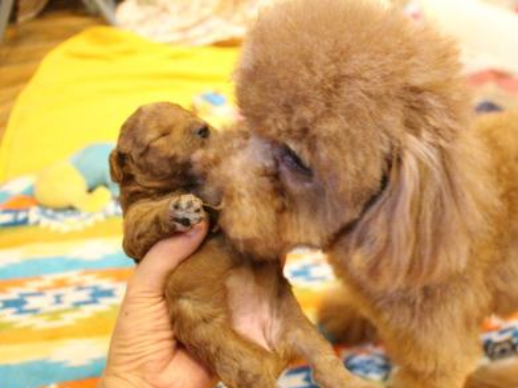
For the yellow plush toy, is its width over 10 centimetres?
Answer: no
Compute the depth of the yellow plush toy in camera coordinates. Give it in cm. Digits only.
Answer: 77.8
